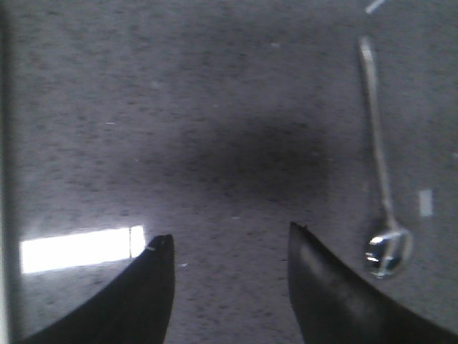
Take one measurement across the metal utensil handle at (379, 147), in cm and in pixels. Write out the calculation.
Physical span ≈ 13.8 cm
Endpoints: (365, 36), (390, 223)
Span in pixels = √((390 − 365)² + (223 − 36)²) = 189 px
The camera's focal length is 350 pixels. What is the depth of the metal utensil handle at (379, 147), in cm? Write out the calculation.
Distance = focal length × physical span / span in pixels = 350 × 13.8 / 189 = 25.6 cm
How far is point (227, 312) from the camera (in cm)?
24.9
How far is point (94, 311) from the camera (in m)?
0.07
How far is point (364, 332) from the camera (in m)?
0.06
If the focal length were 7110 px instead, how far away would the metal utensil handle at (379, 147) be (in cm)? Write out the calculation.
Distance = focal length × physical span / span in pixels = 7110 × 13.8 / 189 = 519.1 cm
